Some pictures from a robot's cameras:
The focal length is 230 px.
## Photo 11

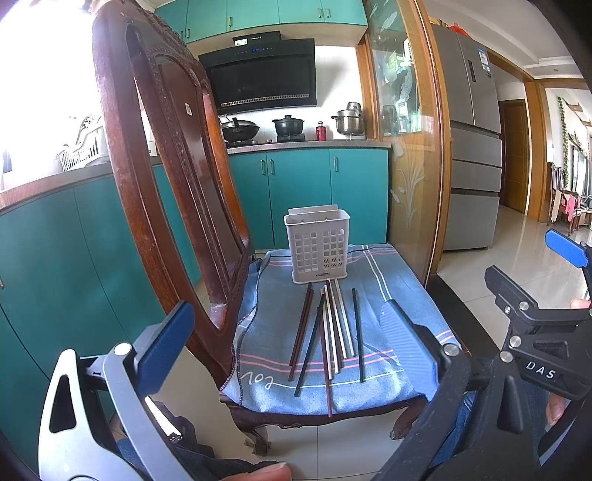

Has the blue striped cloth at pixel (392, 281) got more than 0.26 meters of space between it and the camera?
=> yes
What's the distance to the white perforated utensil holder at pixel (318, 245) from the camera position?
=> roughly 0.51 meters
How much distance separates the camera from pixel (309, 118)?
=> roughly 1.72 meters
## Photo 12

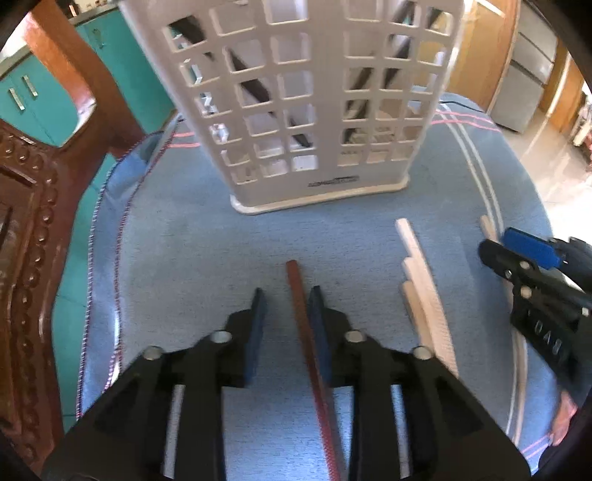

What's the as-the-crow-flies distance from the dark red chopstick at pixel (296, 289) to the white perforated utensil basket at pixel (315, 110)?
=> roughly 0.09 meters
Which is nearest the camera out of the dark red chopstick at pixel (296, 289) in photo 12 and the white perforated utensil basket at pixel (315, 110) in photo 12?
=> the white perforated utensil basket
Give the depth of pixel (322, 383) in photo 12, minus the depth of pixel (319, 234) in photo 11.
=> -0.39 meters
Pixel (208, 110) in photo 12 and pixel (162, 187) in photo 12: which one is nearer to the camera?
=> pixel (208, 110) in photo 12
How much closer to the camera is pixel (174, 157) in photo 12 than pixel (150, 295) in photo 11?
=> 0.63 meters
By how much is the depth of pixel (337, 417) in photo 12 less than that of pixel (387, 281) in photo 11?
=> 0.41 meters
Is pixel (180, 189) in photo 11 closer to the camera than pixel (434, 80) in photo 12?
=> no
